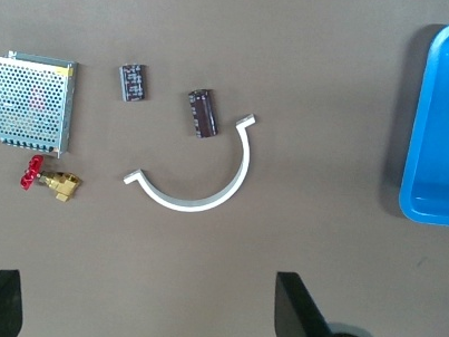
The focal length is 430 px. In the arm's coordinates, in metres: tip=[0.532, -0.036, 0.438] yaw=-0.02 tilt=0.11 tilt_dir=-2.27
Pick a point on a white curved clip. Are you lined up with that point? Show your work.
White curved clip: pixel (189, 205)
Spot straight below the gripper: (189, 122)
Error right in the image ≈ -0.001 m
Error up in the image ≈ -0.117 m
Image right, in the arm's axes = (cos(yaw), sin(yaw)) = (cos(-0.02), sin(-0.02)) = (1.000, -0.020)
Image up, in the arm's axes = (-sin(yaw), cos(yaw)) = (0.020, 1.000)
Move = error right * image right + error up * image up = -0.001 * (1.000, -0.020) + (-0.117) * (0.020, 1.000) = (-0.003, -0.117) m
New position = tip + move = (0.532, -0.036) + (-0.003, -0.117) = (0.529, -0.153) m
Distance to move = sqrt((-0.003)^2 + (-0.117)^2) = 0.117 m
Lined up (within 0.02 m)? 0.117 >= 0.02, so no
